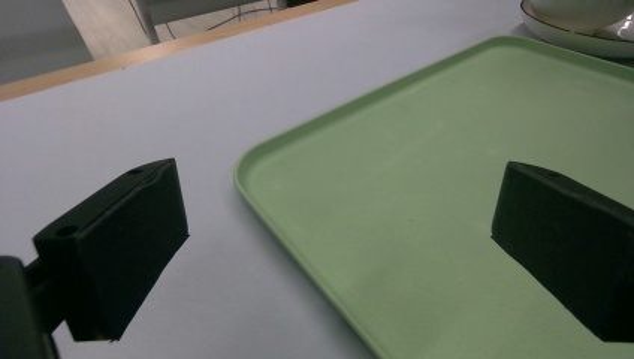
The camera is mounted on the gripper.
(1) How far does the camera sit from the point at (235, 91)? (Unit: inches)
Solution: It's about 12.7 in away.
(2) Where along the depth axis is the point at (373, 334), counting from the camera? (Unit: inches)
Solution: It's 6.0 in away.
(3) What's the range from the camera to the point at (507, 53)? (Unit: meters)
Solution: 0.366 m from the camera.
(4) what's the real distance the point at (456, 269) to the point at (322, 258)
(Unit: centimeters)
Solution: My estimate is 7.3 cm.
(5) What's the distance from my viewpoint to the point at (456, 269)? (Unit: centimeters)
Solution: Maybe 17.5 cm.
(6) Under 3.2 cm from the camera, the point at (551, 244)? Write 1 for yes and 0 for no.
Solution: 0
